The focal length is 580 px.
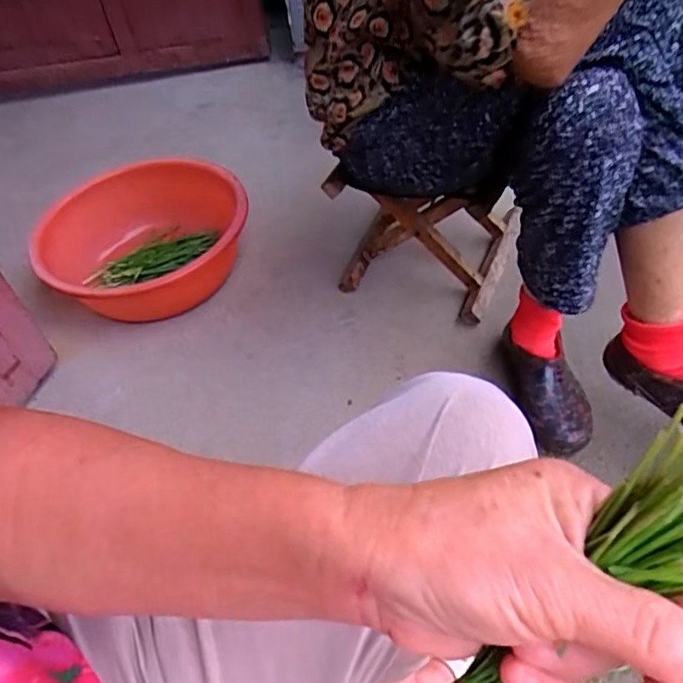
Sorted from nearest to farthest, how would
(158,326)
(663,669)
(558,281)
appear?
1. (663,669)
2. (558,281)
3. (158,326)

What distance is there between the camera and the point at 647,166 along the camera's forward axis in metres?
0.542

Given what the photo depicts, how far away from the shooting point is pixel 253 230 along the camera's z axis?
112.3 cm

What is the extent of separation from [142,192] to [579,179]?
35.58 inches

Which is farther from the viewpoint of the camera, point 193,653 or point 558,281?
point 558,281

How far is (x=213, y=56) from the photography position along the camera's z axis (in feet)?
5.897

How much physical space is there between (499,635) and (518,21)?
450 mm

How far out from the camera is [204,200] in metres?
1.149

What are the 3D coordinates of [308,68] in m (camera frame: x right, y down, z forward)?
(-0.040, -0.335, 0.715)

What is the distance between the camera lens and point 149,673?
0.309 meters

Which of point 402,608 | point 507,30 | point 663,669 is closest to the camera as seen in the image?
point 663,669

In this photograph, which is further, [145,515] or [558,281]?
[558,281]

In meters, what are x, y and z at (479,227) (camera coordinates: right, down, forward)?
(0.248, -0.205, 1.048)

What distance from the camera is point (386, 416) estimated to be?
36.8 cm

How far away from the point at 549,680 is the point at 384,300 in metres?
0.822

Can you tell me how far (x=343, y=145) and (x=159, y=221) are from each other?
22.82 inches

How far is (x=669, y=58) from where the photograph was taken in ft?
1.620

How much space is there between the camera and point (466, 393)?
1.163ft

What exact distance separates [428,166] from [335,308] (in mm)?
355

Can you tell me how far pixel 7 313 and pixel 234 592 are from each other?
82.8cm

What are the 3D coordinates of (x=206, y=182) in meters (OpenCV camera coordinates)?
(-0.263, -0.310, 1.136)

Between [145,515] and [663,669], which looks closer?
[663,669]

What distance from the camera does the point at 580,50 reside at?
1.539ft
